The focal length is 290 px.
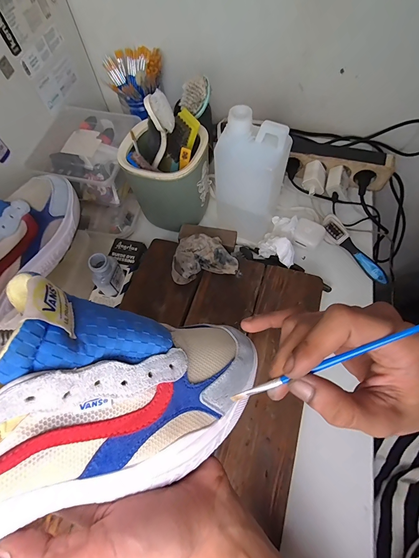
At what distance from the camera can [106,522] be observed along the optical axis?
16.9cm

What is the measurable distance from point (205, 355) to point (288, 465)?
0.702 feet

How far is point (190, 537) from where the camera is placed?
170 mm

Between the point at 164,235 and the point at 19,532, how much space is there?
1.430 ft

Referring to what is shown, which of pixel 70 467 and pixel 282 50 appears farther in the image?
pixel 282 50

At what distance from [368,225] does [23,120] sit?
2.004ft

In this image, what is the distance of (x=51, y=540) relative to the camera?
0.168m

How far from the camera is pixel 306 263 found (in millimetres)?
501

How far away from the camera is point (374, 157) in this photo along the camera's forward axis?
0.516 metres

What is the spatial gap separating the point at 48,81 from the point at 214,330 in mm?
542

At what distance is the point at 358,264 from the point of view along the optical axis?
1.575ft

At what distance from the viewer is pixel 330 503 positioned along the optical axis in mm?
356

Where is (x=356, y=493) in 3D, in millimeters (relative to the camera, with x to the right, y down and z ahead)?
(183, 267, 356)

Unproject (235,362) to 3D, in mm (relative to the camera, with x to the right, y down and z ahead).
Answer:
(21, 70, 237)

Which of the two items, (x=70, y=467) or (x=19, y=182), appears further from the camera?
(x=19, y=182)

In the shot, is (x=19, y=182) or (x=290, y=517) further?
(x=19, y=182)

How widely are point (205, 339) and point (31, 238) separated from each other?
256mm

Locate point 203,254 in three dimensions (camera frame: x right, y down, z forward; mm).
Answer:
(-9, -36, 421)

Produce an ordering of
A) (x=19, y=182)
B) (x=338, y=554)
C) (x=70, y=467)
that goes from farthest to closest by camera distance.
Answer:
(x=19, y=182), (x=338, y=554), (x=70, y=467)

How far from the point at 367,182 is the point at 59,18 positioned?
61.5cm

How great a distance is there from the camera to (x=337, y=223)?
0.493m

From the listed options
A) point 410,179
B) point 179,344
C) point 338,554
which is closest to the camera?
point 179,344

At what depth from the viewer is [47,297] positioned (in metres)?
0.151
